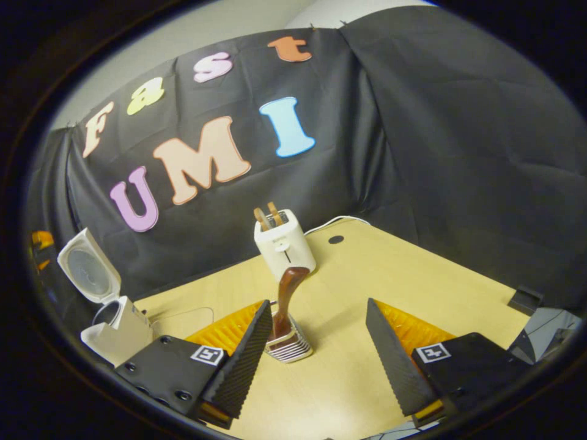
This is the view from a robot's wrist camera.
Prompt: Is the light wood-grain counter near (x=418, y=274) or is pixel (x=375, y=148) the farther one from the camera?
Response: pixel (x=375, y=148)

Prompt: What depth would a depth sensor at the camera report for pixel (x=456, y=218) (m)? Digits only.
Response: 0.601

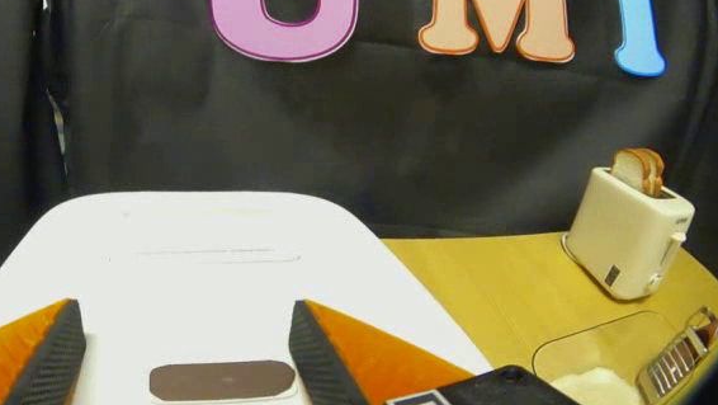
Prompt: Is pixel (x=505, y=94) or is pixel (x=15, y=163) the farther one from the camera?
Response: pixel (x=505, y=94)

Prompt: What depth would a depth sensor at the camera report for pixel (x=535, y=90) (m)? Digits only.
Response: 0.675

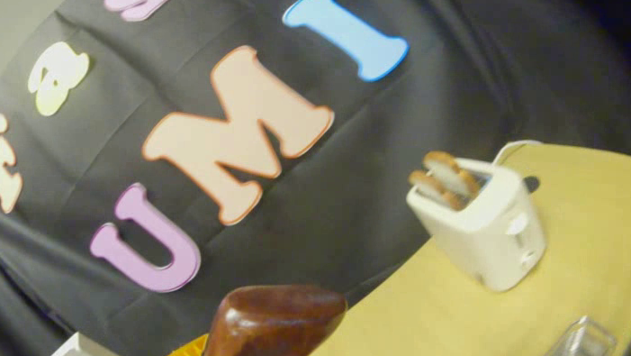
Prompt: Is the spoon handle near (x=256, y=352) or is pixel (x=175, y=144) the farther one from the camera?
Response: pixel (x=175, y=144)

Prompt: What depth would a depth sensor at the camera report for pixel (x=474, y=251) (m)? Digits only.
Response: 0.402

